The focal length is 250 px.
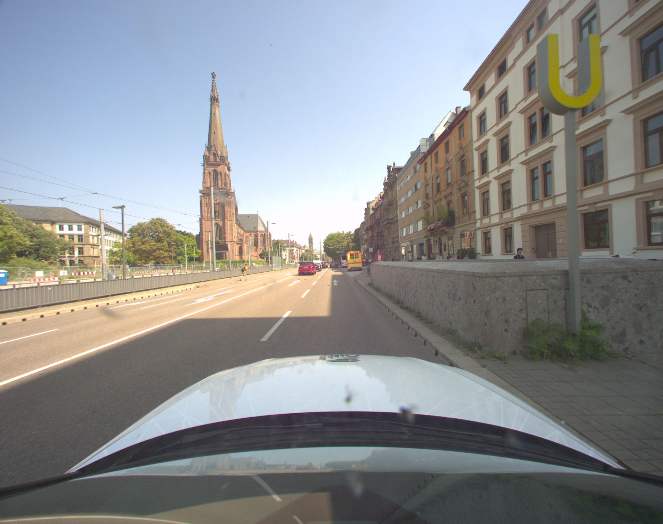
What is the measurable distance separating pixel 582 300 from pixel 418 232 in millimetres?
36173

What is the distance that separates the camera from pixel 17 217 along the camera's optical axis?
171 ft

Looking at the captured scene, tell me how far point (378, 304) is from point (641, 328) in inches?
234

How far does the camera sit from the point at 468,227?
24.1 meters

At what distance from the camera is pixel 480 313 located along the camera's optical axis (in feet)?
12.1

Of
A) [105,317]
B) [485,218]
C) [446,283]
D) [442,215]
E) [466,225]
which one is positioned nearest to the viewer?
[446,283]

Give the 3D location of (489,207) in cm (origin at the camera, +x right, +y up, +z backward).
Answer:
(1373, 473, -2226)

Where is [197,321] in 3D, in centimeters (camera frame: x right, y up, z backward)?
(-373, -162, -670)

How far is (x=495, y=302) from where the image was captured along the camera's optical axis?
12.0 ft

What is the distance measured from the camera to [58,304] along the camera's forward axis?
10.2 meters

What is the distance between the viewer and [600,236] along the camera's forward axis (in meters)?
12.7

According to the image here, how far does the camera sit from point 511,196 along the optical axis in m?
18.3

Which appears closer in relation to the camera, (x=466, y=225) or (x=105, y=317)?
(x=105, y=317)

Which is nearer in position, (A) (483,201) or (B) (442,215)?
(A) (483,201)

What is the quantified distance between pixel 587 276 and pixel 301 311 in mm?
6416

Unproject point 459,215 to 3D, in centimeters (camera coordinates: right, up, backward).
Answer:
(1280, 458, -2571)

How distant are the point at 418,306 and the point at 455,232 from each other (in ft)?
76.8

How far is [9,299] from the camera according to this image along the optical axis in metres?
8.50

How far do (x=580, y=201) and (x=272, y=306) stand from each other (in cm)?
1664

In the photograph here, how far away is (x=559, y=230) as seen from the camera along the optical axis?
14441mm

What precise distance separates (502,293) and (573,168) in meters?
2.04

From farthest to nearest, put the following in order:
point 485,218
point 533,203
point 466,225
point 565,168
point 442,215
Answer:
1. point 442,215
2. point 466,225
3. point 485,218
4. point 533,203
5. point 565,168

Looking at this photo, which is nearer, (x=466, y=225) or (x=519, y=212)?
(x=519, y=212)
